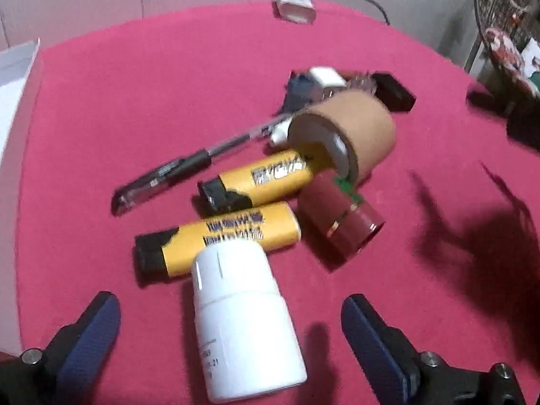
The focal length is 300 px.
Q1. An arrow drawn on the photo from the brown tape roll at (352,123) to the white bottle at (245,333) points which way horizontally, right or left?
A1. left

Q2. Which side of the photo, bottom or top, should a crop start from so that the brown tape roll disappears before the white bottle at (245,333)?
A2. top

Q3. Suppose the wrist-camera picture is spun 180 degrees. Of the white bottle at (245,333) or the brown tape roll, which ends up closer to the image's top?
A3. the white bottle

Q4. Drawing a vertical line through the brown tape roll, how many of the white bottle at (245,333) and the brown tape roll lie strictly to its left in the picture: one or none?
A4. one

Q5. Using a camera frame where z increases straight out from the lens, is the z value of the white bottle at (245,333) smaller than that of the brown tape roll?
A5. yes

